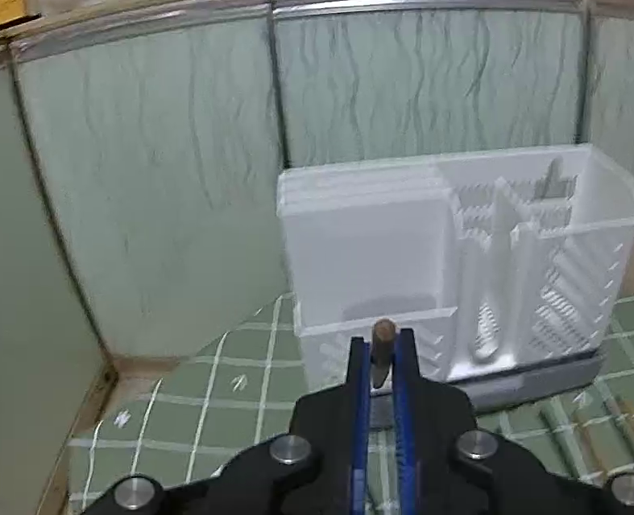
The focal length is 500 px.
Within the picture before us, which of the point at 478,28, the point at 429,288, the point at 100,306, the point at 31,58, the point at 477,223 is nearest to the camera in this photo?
the point at 429,288

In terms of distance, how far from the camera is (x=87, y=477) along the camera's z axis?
1.142 feet

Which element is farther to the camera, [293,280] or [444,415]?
[293,280]

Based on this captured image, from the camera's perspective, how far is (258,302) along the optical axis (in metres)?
0.885

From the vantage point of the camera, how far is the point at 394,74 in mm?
650

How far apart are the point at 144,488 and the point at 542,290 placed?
303mm

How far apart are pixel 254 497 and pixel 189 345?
93.5 centimetres

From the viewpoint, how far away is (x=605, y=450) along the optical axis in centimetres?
31.2

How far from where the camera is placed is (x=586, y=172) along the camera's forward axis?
34.2 centimetres

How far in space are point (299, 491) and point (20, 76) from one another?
848 millimetres

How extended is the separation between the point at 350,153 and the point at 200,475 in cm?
51.3

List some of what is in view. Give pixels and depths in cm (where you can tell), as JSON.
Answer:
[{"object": "green checked table", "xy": [232, 408], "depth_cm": 39.8}, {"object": "holder", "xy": [457, 255], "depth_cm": 29.3}, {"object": "wooden chopstick", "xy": [383, 333]}]

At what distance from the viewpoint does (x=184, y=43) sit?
64.3cm

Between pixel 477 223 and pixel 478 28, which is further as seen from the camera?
pixel 478 28

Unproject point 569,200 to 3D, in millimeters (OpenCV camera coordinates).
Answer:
(202, -45, 361)

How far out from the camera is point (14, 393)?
68.4 cm

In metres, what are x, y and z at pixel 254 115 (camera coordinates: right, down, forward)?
(-0.094, -0.205, 0.698)

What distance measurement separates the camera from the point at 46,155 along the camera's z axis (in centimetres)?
75.4
